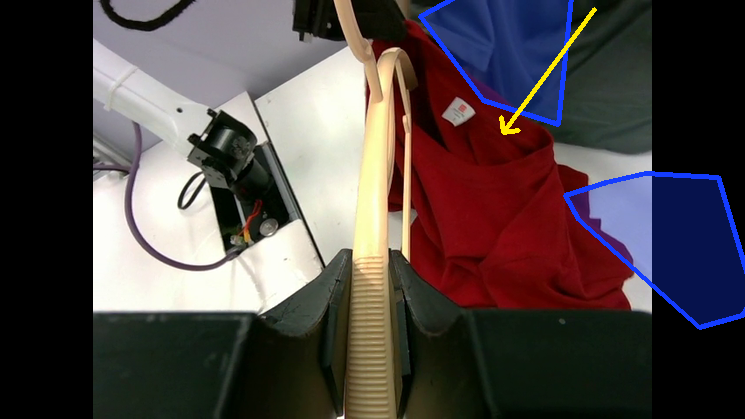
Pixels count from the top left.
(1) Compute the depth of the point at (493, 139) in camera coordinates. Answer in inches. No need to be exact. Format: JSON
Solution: {"estimate_in": 14}
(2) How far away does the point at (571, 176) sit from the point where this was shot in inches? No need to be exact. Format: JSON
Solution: {"estimate_in": 16}
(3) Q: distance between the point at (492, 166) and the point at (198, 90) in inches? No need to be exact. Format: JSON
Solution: {"estimate_in": 25}
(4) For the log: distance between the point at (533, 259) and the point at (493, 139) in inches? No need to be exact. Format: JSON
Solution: {"estimate_in": 5}
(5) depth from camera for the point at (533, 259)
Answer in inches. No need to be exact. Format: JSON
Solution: {"estimate_in": 13}
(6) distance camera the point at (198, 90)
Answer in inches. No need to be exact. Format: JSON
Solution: {"estimate_in": 28}
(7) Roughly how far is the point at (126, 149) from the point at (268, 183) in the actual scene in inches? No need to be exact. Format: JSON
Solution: {"estimate_in": 16}
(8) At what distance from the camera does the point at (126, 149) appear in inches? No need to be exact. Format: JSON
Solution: {"estimate_in": 28}
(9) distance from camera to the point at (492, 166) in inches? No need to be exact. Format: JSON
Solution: {"estimate_in": 14}
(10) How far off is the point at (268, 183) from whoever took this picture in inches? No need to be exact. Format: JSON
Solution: {"estimate_in": 22}
